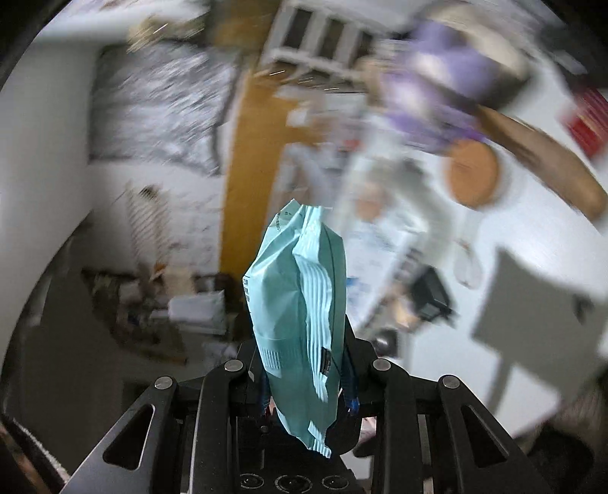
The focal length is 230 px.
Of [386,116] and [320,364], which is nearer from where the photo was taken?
[320,364]

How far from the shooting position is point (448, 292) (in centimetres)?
29.9

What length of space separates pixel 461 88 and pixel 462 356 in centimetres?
35.1

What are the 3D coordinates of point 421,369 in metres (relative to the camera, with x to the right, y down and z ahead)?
(0.191, 0.178, 0.324)

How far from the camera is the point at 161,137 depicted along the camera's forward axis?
89.1 centimetres

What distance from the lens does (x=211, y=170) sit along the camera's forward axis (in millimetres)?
1068

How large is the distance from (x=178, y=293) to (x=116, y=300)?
62.0 centimetres

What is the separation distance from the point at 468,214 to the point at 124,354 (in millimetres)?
2879

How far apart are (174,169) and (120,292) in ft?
3.509

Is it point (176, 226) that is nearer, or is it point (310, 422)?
point (310, 422)

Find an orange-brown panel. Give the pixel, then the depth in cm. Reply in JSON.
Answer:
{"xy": [251, 160], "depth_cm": 108.2}

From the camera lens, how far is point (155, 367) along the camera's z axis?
2023 mm

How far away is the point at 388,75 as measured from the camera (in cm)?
28.0

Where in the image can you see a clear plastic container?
[384, 228]

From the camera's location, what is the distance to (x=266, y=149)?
1062 mm

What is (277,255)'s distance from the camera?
69 mm

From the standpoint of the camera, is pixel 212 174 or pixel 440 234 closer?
pixel 440 234

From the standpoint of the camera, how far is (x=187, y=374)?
213.9cm

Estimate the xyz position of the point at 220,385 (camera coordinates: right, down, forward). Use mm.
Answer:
(-27, 39, 62)
